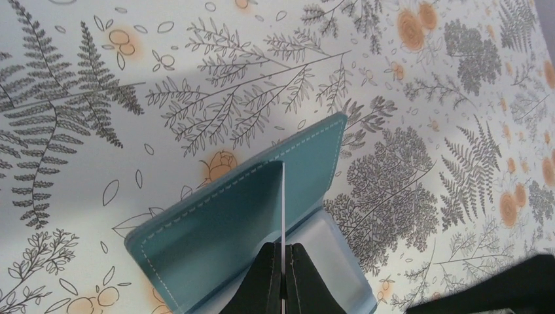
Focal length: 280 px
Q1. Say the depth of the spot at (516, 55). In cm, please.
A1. 39 cm

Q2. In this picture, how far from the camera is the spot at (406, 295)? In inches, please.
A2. 9 in

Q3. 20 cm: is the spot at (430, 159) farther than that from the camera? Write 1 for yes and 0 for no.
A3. 1

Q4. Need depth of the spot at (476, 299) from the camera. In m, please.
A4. 0.14 m

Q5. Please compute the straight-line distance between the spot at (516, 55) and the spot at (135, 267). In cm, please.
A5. 52 cm

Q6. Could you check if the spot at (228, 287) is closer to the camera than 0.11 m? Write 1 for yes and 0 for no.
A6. 0

